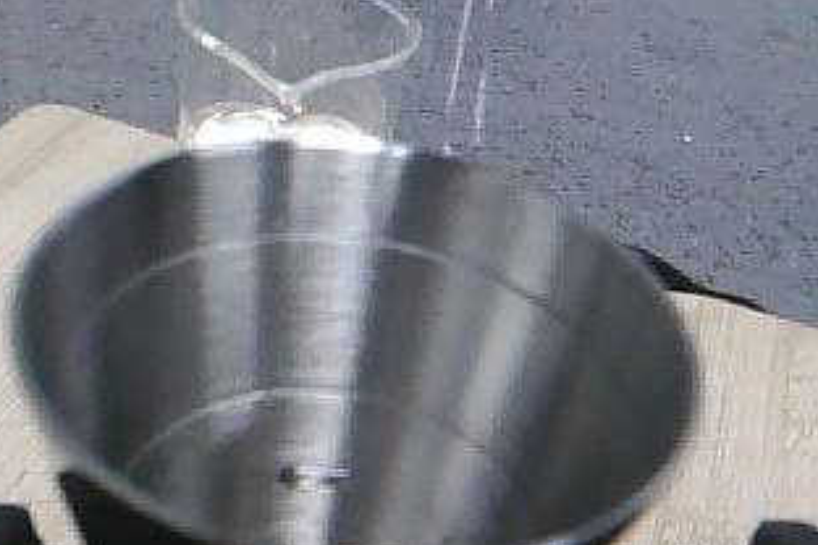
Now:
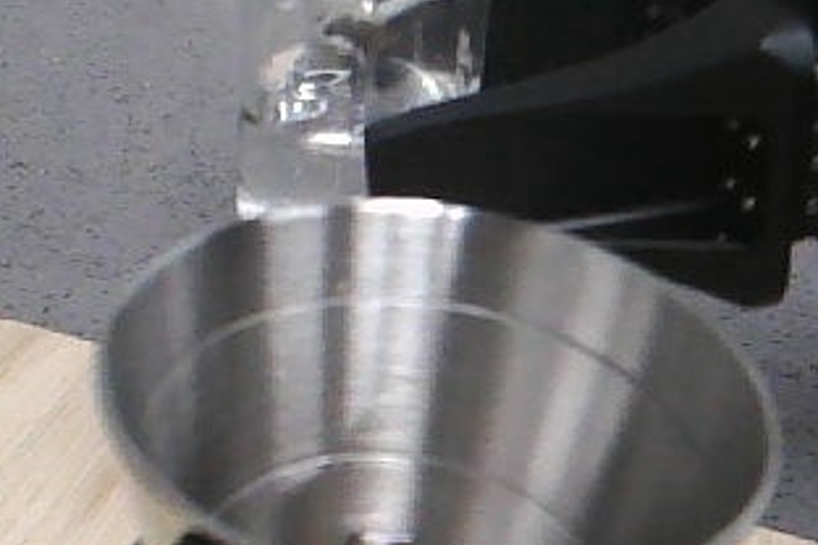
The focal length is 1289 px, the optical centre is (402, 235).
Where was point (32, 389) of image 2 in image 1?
[82, 168]
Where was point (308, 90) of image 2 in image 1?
moved
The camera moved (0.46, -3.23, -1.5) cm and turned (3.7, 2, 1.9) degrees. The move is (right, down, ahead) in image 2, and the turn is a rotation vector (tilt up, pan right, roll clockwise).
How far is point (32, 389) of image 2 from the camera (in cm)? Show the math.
Same point in image 1: (82, 168)
Lens distortion: small
Corrected for the turn = (82, 168) rotated by (-3.7, -2, -1.9) degrees = (33, 263)
Parallax in y = 263 - 389 = -126 px
Pixels from centre = 263 - 235 = 28 px
Depth = (focal length * move down - pixels from centre * move ahead) / parallax = (1289 * (-3.23) - 28 * (-1.5)) / (-126) = (-4163.47 - (-42)) / (-126) = -4121.47 / (-126) = 32.7 cm
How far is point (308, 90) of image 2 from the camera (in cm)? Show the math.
Same point in image 1: it moved, so can't triangulate
Estimated depth ~ 22.7 cm
